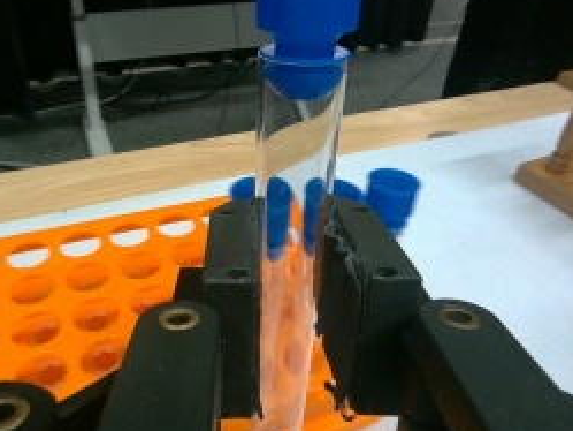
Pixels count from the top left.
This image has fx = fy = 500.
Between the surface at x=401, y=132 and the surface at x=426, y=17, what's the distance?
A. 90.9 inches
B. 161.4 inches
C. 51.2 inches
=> A. 90.9 inches
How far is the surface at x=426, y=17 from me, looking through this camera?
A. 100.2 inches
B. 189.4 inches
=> A. 100.2 inches
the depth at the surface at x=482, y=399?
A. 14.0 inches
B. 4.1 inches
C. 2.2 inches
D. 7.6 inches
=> C. 2.2 inches
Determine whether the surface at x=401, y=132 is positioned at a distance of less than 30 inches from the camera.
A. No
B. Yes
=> B. Yes
